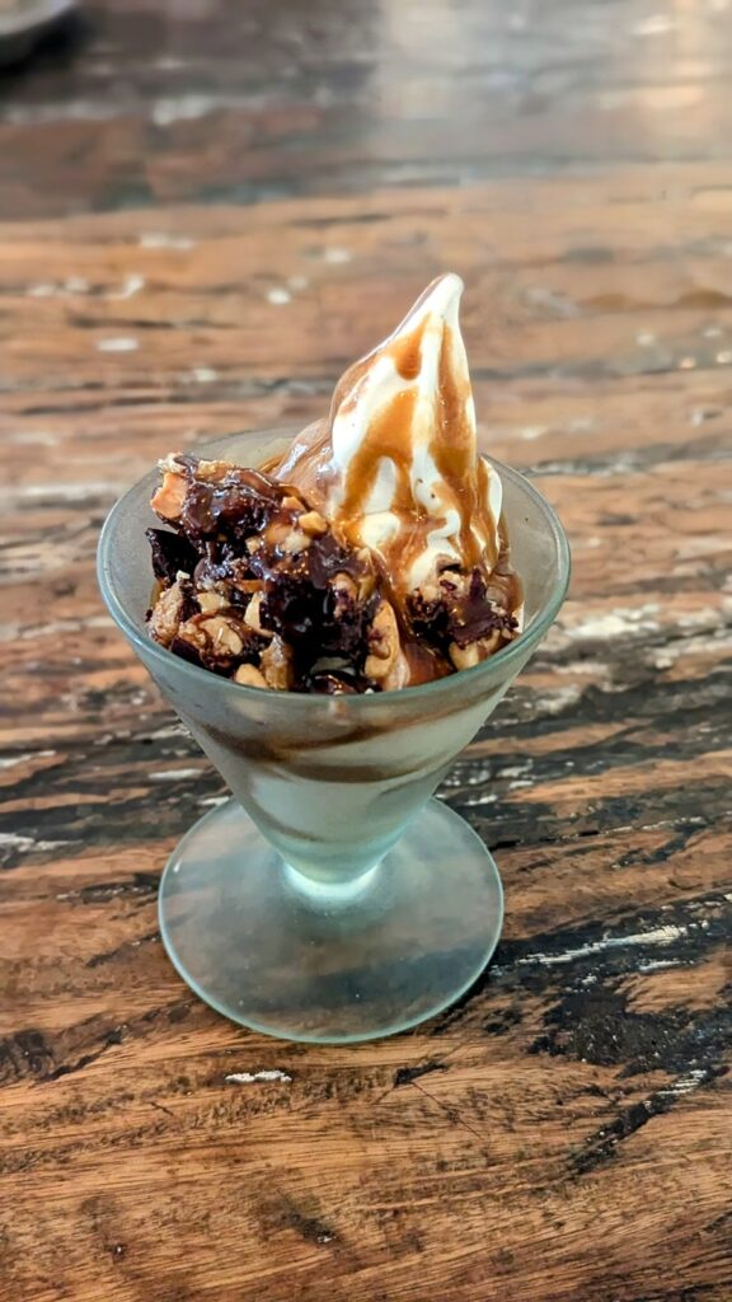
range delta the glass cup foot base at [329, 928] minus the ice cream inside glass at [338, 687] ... 2.7 inches.
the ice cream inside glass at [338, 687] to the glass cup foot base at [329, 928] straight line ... 3.5 inches.
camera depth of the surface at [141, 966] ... 15.2 inches.
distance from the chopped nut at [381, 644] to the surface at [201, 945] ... 3.8 inches.
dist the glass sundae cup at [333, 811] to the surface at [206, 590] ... 2.1 inches.
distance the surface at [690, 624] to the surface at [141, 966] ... 7.2 inches.
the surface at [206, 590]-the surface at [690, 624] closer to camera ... The surface at [206, 590].
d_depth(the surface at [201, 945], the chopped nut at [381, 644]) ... 2.4 inches.
